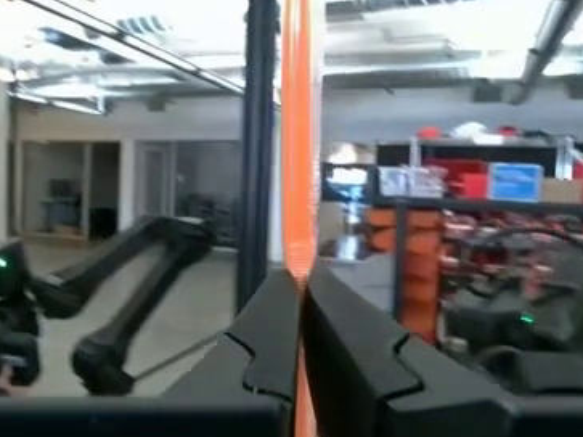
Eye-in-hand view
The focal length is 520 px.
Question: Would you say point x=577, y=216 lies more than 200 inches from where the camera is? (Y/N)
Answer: N.

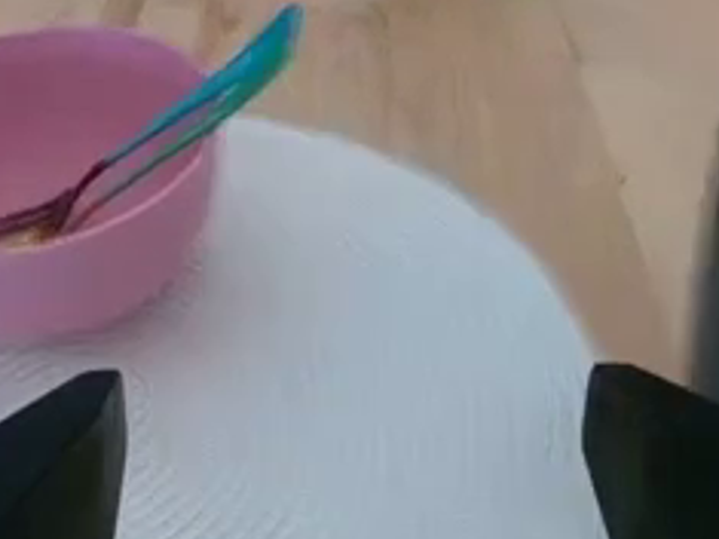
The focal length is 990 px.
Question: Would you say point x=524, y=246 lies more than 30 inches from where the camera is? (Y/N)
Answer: N.

